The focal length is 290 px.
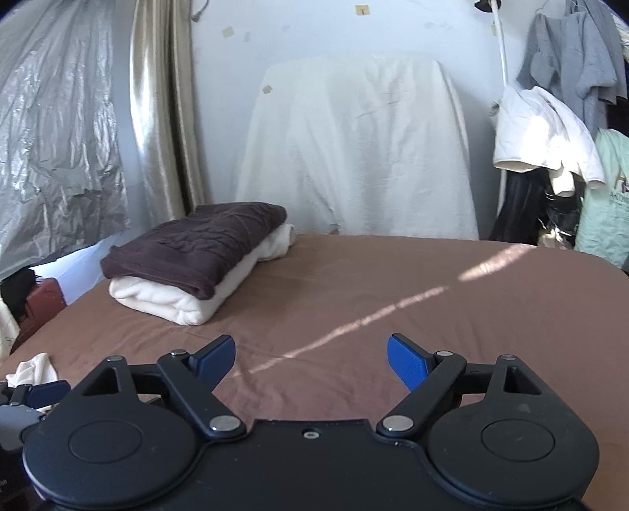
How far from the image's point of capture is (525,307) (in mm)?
376

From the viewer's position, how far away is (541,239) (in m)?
0.826

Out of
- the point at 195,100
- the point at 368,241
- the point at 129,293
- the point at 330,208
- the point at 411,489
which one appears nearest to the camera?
the point at 411,489

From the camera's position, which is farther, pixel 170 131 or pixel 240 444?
pixel 170 131

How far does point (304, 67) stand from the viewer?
0.787 metres

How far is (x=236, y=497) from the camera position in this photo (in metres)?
0.038

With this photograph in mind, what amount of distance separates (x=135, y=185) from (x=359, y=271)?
1028 mm

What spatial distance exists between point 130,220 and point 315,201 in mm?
806

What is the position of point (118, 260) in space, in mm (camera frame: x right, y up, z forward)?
(-349, 23, 456)

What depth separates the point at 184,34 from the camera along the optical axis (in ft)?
3.077

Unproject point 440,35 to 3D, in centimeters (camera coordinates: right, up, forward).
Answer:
(51.3, 93.6, 79.0)

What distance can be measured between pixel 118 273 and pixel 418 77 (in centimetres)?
94.5

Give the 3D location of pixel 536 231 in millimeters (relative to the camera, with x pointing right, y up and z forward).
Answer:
(822, 153, 835)

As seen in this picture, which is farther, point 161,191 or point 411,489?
point 161,191

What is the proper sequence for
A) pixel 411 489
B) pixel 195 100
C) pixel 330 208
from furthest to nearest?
pixel 195 100
pixel 330 208
pixel 411 489

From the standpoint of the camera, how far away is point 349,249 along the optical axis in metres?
0.629

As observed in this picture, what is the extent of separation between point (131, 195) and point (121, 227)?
13.7 cm

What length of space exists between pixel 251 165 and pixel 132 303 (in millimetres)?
608

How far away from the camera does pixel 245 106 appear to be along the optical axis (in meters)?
1.102

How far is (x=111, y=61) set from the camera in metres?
0.724

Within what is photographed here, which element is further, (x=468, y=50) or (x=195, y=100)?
(x=195, y=100)

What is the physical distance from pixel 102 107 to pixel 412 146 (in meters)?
1.117

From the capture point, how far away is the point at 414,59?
2.302ft
